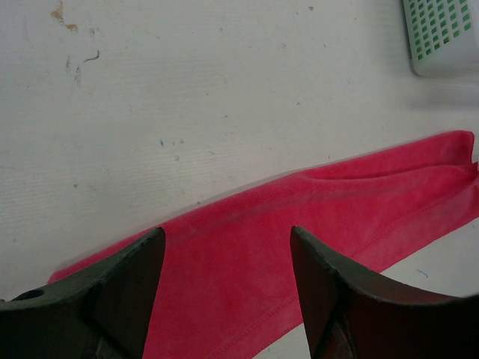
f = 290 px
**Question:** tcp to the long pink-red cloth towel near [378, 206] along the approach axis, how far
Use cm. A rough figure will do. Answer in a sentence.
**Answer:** The approach depth from the fingertips to the long pink-red cloth towel near [378, 206] is about 13cm.

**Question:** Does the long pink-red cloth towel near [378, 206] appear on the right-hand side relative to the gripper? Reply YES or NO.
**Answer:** YES

